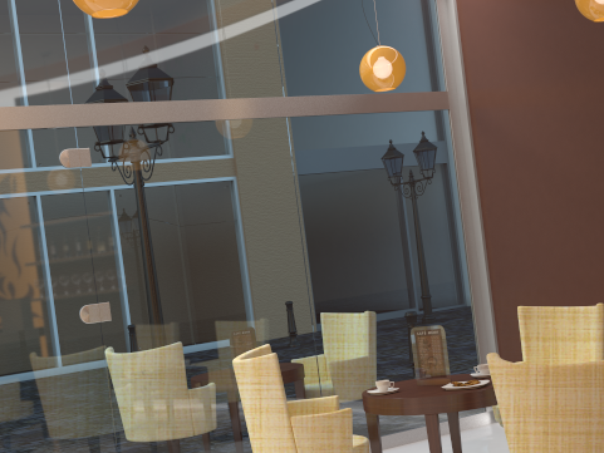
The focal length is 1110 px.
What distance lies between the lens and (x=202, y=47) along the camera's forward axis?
7682 millimetres

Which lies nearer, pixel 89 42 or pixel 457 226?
pixel 89 42

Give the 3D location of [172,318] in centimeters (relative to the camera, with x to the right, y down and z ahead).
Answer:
(-86, 61, 735)

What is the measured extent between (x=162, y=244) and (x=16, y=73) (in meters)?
1.44

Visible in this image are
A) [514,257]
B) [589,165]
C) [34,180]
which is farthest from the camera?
[514,257]

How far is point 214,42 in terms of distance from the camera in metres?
7.74

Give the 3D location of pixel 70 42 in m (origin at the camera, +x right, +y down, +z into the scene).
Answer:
(-1.48, -1.18, 7.13)

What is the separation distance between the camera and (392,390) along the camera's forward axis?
20.2 feet

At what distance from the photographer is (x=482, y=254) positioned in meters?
8.87

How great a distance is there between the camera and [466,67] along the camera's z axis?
8894mm

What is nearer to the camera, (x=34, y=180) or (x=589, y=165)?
(x=34, y=180)

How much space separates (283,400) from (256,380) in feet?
0.59

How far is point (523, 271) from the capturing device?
338 inches

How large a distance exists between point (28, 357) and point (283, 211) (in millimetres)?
2150

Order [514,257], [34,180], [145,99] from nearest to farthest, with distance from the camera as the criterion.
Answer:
[34,180]
[145,99]
[514,257]

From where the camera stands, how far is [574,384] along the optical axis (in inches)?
159

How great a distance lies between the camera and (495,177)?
8.73m

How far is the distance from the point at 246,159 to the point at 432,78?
187 centimetres

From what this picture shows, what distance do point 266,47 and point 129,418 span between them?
9.18ft

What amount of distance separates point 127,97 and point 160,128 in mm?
303

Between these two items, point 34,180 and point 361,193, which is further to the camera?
point 361,193

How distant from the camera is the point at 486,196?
8.83m

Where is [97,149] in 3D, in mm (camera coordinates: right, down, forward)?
(-1322, -495, 7155)
